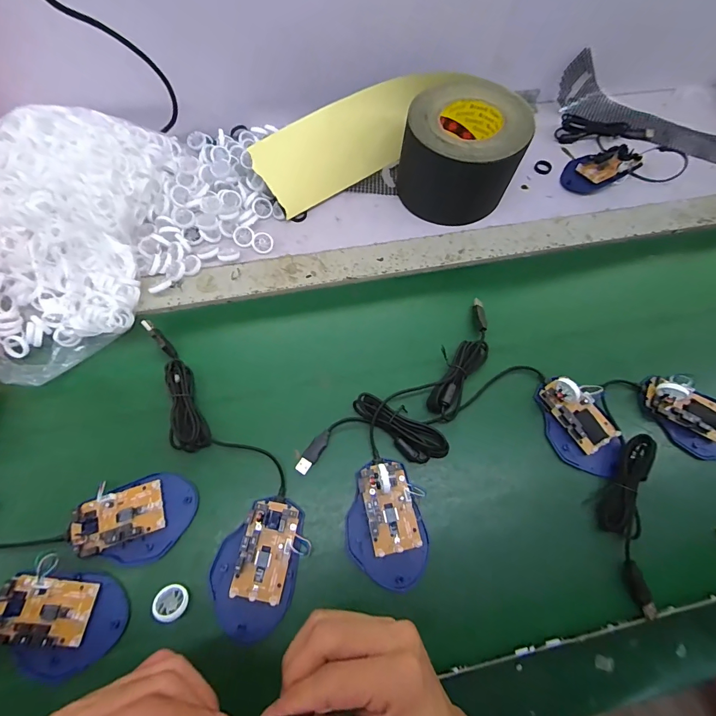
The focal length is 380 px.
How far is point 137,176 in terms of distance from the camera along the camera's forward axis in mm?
458

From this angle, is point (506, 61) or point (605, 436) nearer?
point (605, 436)

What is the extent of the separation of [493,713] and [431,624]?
0.075 meters

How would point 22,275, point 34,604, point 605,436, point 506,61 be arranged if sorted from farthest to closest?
point 506,61 → point 22,275 → point 605,436 → point 34,604

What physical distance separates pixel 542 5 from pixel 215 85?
1.514 feet

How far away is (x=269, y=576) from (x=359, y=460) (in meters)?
0.128

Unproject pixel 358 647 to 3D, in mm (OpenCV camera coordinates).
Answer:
(0, 174, 227)

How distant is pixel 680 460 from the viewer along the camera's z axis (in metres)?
0.397

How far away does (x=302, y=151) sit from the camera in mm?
500

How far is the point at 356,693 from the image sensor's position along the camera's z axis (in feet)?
0.667

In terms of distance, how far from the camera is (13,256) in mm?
442

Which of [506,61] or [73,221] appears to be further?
[506,61]

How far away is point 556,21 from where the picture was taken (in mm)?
534

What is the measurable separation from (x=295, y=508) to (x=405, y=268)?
31.5 cm

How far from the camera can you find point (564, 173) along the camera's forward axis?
0.581 metres

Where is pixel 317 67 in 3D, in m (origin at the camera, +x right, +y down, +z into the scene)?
(-0.057, -0.411, 0.533)

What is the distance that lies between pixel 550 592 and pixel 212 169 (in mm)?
617

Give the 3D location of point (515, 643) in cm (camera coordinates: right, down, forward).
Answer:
(13.6, 24.7, 32.7)

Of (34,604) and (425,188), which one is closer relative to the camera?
(34,604)

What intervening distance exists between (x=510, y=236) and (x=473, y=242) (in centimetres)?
5.2

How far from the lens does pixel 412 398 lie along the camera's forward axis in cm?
41.0

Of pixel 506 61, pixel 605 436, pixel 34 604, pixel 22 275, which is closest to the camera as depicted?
pixel 34 604

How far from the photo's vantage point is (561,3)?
0.515 metres
